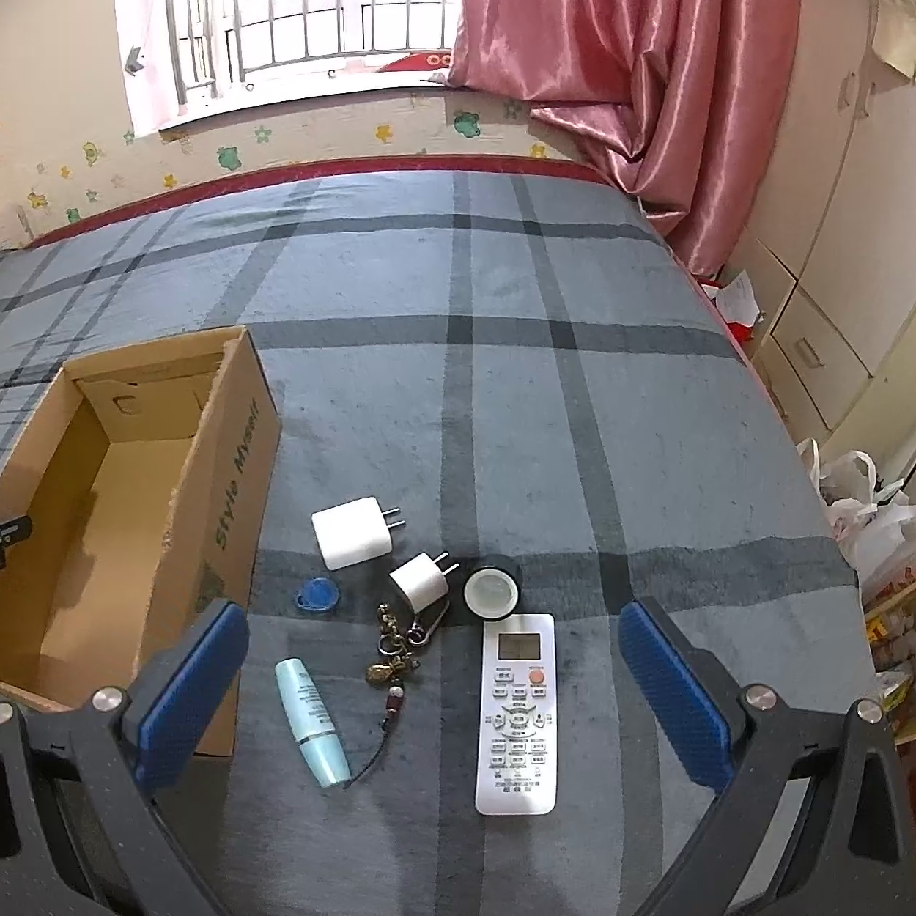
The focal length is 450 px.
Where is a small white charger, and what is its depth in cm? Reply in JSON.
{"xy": [353, 533], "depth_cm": 31.8}
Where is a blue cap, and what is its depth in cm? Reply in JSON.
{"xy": [320, 593], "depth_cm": 30.6}
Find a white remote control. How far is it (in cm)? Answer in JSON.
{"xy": [519, 732], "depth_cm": 23.5}
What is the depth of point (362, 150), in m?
1.028
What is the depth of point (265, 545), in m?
0.332
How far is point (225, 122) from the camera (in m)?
0.898
